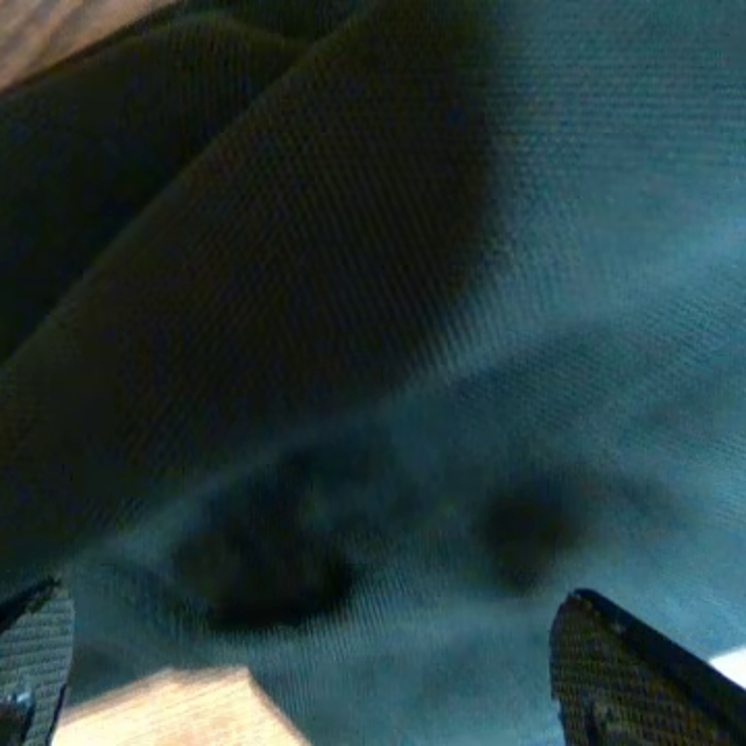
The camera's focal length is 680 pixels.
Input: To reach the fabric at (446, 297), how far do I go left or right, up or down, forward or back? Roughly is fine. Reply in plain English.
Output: Roughly 18 mm to the right, 42 mm up and 14 mm forward.
